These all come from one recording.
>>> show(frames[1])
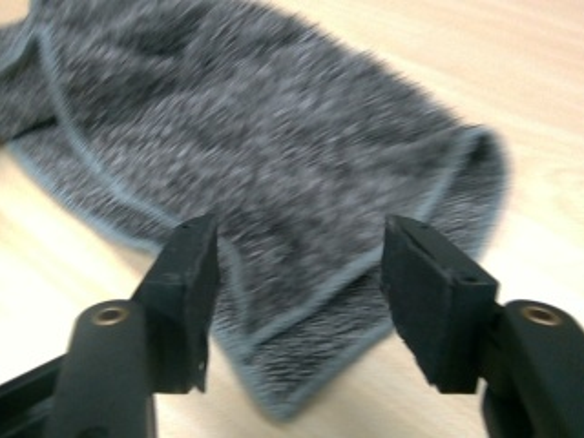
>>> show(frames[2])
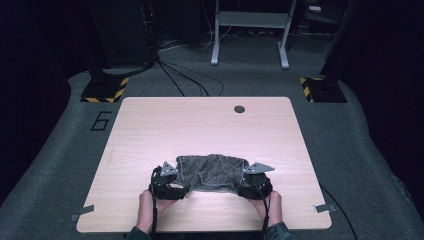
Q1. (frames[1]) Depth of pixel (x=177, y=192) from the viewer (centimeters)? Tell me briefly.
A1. The depth of pixel (x=177, y=192) is 17.4 centimetres.

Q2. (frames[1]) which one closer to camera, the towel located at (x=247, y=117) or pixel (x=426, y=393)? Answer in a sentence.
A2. Of the towel located at (x=247, y=117) and pixel (x=426, y=393), the shallower in depth is pixel (x=426, y=393).

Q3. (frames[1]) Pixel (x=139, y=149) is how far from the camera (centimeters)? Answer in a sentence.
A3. The distance from the camera to pixel (x=139, y=149) comes out to 18.4 centimetres.

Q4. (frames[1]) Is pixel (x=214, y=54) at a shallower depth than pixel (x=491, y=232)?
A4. No

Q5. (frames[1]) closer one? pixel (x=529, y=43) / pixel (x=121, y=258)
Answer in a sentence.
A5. For pixel (x=529, y=43) versus pixel (x=121, y=258), closer to the camera is pixel (x=121, y=258).

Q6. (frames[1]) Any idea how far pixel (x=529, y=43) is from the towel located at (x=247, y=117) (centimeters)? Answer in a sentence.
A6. Taking depth into account, pixel (x=529, y=43) and the towel located at (x=247, y=117) are 16.2 centimetres apart.

